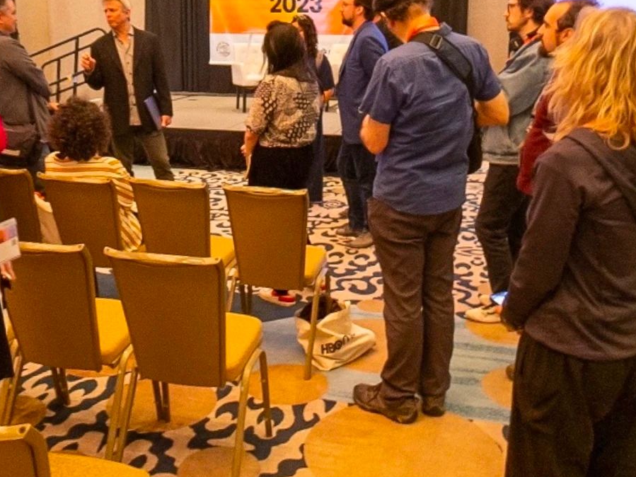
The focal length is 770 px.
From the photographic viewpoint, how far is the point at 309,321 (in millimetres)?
4106

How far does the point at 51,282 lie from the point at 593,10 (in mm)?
1911

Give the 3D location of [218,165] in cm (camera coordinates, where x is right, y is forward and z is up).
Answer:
(-109, 844, 80)

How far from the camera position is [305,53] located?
4388mm

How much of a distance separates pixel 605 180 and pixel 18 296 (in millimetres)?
1989

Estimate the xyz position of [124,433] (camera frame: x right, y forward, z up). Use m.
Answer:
(-0.69, 2.72, -0.69)

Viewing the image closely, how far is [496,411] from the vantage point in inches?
130

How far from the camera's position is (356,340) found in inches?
151

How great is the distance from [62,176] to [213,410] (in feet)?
4.48

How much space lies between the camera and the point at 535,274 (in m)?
1.72

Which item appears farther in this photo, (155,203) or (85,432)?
(155,203)

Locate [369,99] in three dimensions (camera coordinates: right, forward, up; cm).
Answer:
(20, 296, 54)

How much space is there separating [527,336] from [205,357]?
121 cm

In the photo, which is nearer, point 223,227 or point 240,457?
point 240,457

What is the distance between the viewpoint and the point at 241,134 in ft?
26.8

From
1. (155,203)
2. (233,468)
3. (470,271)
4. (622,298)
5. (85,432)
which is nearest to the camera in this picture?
(622,298)

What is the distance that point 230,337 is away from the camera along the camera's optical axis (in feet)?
9.31

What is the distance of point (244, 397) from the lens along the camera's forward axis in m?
2.70

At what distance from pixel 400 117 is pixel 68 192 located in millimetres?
1745

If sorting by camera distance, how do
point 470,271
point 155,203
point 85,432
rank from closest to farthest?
1. point 85,432
2. point 155,203
3. point 470,271

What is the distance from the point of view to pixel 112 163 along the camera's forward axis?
3.93m

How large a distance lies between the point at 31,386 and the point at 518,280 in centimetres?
256

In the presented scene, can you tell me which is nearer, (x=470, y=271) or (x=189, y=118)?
(x=470, y=271)
